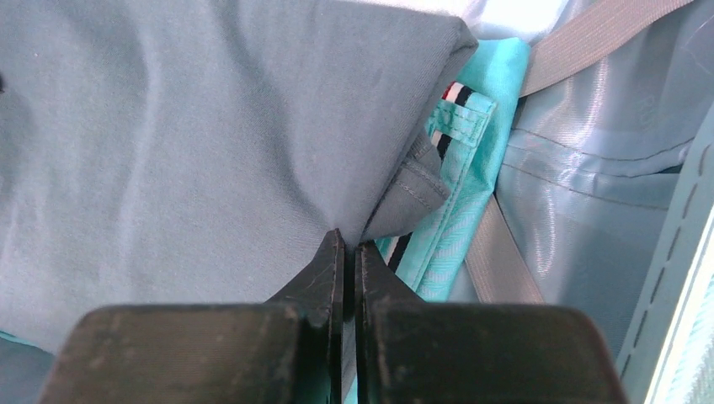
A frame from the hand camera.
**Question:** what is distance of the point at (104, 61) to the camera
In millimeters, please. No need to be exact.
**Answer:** I'd say 184 mm.

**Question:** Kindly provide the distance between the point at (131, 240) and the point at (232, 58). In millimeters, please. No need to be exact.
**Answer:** That's roughly 105 mm.

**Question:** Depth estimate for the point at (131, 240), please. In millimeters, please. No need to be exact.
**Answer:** Close to 185 mm.

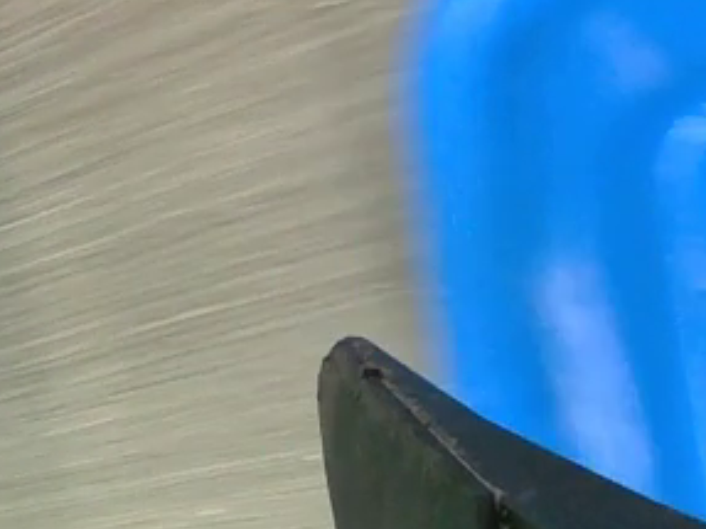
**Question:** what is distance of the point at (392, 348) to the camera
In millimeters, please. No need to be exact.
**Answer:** I'd say 350 mm.

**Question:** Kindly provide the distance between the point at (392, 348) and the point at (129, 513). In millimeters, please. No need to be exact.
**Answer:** That's roughly 115 mm.

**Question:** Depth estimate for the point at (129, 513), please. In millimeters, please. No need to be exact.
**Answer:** Close to 380 mm.

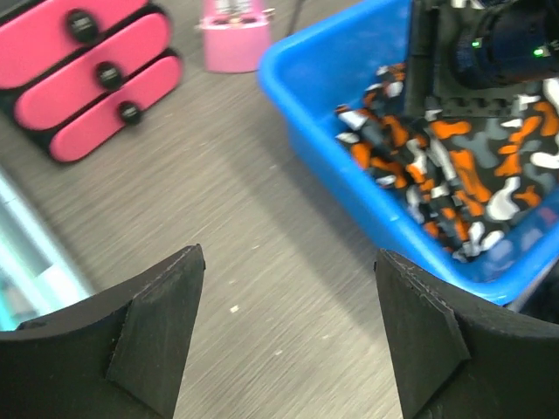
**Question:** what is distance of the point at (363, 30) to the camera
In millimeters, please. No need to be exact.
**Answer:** I'd say 413 mm.

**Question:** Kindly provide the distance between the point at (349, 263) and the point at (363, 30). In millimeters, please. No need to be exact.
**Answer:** That's roughly 258 mm.

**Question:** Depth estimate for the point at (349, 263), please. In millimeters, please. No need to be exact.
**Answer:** Close to 412 mm.

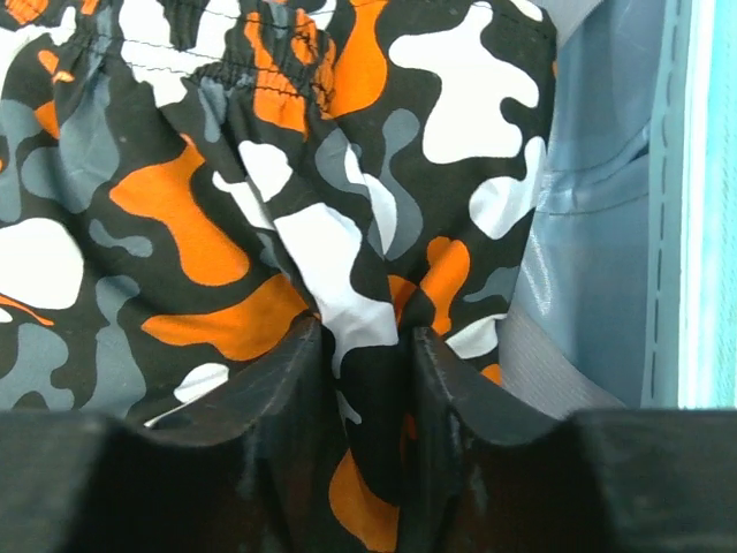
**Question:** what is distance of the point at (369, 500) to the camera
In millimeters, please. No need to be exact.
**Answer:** I'd say 133 mm.

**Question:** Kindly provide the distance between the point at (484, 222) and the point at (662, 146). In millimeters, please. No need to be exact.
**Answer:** That's roughly 47 mm.

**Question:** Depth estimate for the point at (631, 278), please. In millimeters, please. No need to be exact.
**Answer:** Close to 124 mm.

